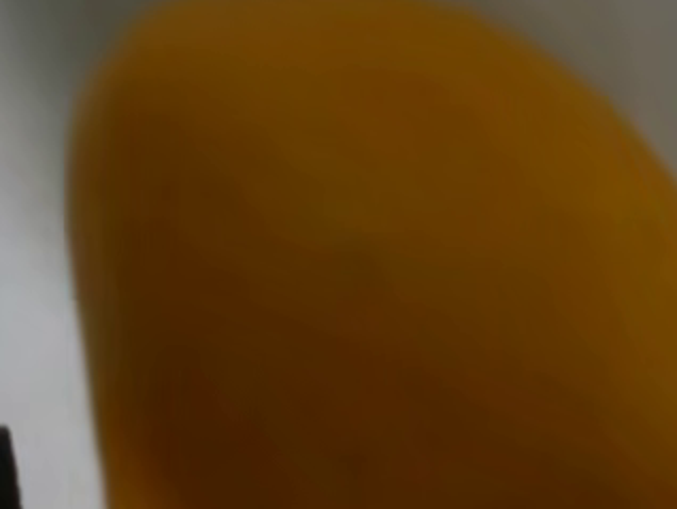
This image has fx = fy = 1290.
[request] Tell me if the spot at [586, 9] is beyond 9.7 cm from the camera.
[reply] yes
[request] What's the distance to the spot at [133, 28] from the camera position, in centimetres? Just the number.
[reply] 13
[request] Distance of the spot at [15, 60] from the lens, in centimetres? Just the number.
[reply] 13
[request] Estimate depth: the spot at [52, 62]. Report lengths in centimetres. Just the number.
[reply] 13
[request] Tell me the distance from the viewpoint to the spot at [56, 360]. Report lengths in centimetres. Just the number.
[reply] 14
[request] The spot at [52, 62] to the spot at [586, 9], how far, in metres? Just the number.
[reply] 0.05
